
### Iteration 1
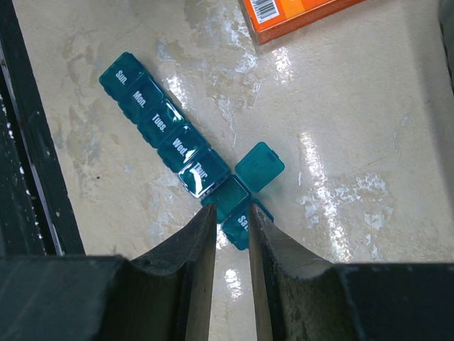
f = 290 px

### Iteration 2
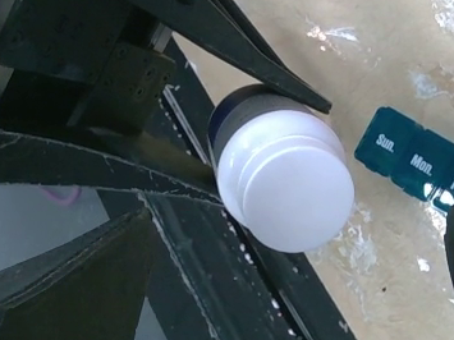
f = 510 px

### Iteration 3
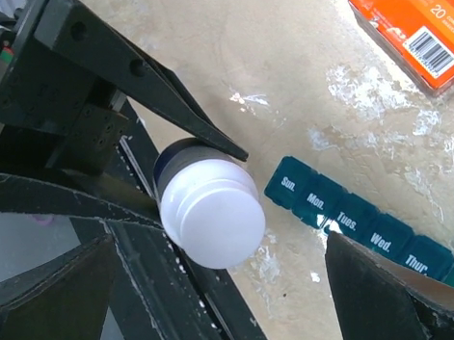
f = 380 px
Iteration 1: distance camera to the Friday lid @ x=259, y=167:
22 cm
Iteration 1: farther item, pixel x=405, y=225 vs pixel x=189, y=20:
pixel x=189, y=20

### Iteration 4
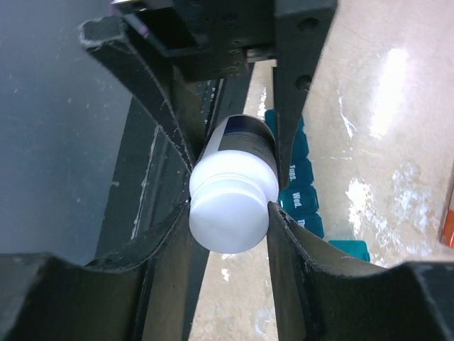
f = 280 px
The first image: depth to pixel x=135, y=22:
28 cm
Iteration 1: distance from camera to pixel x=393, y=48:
24 cm

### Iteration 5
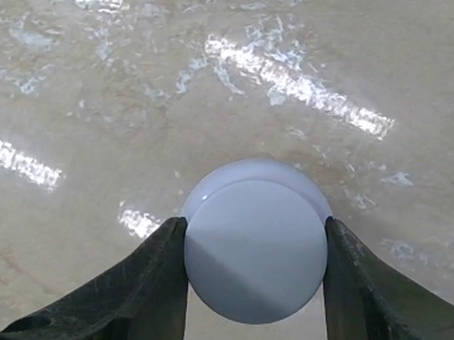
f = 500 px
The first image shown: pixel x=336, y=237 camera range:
24 cm
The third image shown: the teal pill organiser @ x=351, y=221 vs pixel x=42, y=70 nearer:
pixel x=42, y=70
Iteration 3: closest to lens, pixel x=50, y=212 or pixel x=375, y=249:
pixel x=50, y=212
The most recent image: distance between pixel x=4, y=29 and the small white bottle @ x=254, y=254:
20 cm
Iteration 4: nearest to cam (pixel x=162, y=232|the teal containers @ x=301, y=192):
pixel x=162, y=232
